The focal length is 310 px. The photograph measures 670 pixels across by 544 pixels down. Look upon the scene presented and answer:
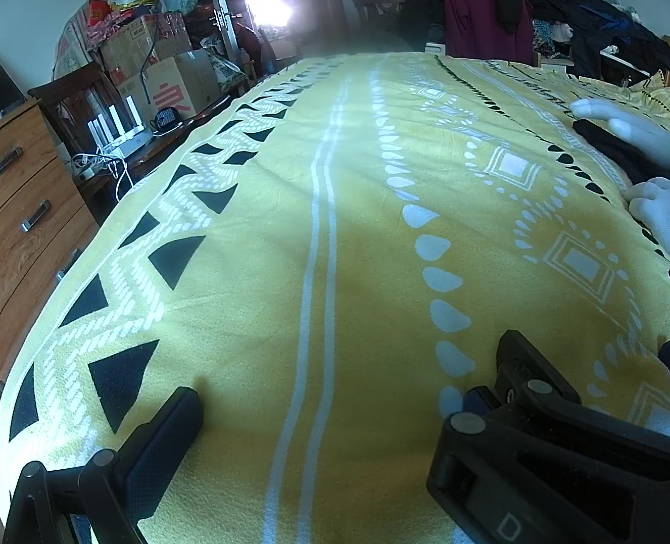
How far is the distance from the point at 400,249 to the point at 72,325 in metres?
0.172

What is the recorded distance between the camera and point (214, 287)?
0.128 m

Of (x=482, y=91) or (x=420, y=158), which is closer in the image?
(x=420, y=158)

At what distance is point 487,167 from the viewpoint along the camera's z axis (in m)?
0.196

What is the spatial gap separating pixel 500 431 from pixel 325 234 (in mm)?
116

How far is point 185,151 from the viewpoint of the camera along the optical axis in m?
0.276

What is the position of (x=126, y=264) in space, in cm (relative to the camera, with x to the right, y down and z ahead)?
(-11.8, -0.7, 14.8)

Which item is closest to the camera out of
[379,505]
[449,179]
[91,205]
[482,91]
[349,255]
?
[379,505]

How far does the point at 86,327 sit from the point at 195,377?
0.259 feet

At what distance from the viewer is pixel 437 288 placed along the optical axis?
0.117 m

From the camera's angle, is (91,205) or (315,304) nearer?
(315,304)

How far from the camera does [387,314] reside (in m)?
0.110

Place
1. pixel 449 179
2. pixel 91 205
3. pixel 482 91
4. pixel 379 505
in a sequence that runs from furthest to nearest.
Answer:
pixel 91 205 → pixel 482 91 → pixel 449 179 → pixel 379 505

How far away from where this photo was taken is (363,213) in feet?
0.517

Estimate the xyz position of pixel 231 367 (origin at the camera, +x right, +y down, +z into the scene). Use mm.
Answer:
(-36, 33, 99)

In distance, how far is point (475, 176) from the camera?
0.186 metres

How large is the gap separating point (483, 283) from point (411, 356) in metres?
0.046

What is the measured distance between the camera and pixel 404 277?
12.2cm

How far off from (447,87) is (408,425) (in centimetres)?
53.3

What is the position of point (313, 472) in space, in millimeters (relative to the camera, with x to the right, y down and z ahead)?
(-6, 55, 73)

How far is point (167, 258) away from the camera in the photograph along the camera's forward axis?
14.7cm

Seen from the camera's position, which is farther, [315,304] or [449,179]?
[449,179]
